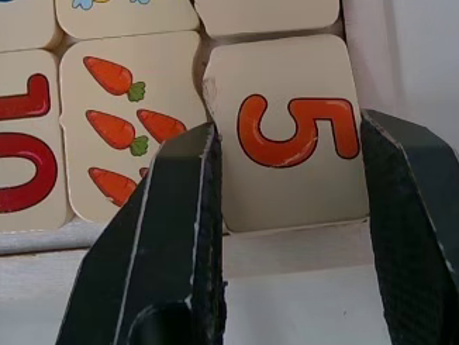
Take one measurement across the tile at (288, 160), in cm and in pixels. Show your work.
Physical span: about 3.4 cm
Edges: (274, 41), (296, 226)
Span in pixels = sqrt((296 - 274)^2 + (226 - 41)^2) = 186 px
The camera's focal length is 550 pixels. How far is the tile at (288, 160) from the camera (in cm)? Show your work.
Depth = focal length * physical span / span in pixels = 550 * 3.4 / 186 = 10.1 cm
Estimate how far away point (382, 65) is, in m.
0.107
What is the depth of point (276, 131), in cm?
10.0
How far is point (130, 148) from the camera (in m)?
0.106
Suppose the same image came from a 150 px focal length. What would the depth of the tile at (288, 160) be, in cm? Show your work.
Depth = focal length * physical span / span in pixels = 150 * 3.4 / 186 = 2.7 cm
